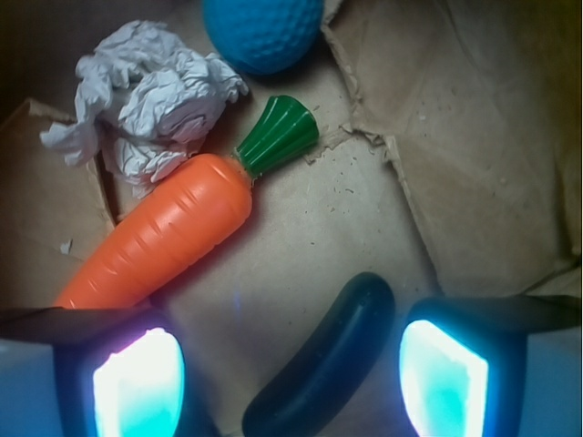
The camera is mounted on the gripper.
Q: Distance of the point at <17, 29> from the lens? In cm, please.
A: approximately 10.1 cm
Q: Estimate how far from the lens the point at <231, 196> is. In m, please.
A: approximately 0.095 m
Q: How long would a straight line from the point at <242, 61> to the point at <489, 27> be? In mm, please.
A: approximately 94 mm
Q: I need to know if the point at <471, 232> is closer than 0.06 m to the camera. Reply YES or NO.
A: NO
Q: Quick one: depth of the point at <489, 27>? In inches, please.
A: approximately 4.1 in
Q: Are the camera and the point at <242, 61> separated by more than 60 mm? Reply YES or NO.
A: YES
